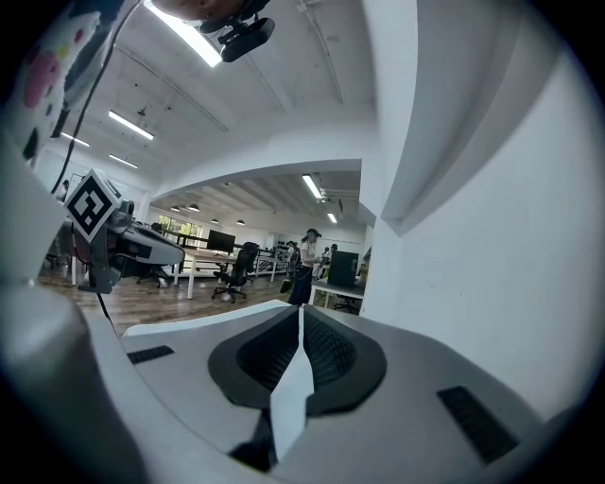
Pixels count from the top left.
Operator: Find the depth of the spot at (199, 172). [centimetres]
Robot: 255.7 cm
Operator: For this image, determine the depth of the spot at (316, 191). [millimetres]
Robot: 3763 mm
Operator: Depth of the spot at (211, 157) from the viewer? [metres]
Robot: 2.479 m
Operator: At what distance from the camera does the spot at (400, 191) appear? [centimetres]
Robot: 64.2 cm
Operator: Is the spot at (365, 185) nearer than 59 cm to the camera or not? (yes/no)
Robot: no
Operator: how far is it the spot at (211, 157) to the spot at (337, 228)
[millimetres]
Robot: 4336 mm
